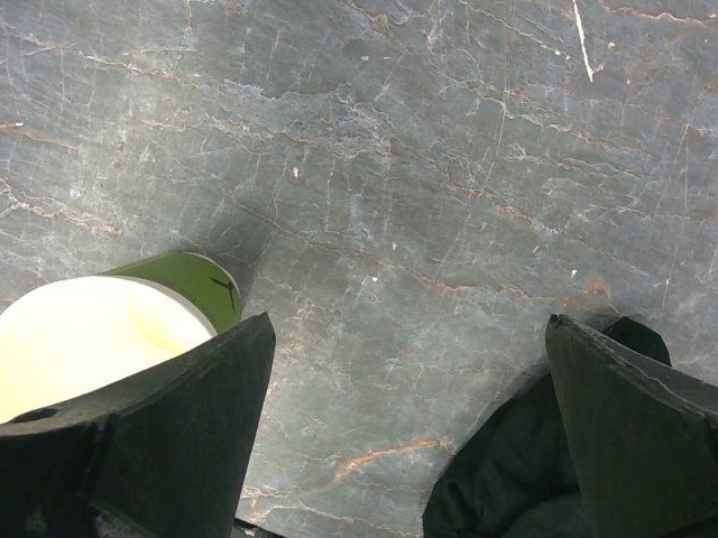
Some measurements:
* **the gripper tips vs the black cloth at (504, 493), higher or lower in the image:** higher
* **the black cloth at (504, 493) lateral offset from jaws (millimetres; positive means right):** +60
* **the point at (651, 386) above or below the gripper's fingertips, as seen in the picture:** below
